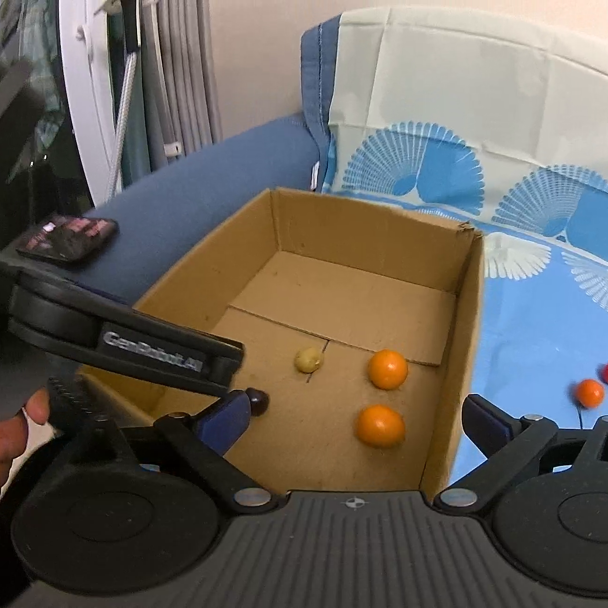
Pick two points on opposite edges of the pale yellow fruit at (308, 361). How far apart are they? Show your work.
True size ~ 3.2 cm
Opposite edges: (294, 366), (323, 356)
Size in pixels = sqrt((323 - 294)**2 + (366 - 356)**2) = 31 px
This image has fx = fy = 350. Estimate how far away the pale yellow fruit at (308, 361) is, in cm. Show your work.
Distance from the camera = focal length * true size / size in pixels = 350 * 3.2 / 31 = 36.1 cm
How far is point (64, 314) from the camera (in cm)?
8.1
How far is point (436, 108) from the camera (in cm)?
54.3
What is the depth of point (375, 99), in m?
0.568
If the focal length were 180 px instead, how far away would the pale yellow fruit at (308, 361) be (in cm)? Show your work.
Distance from the camera = focal length * true size / size in pixels = 180 * 3.2 / 31 = 18.6 cm
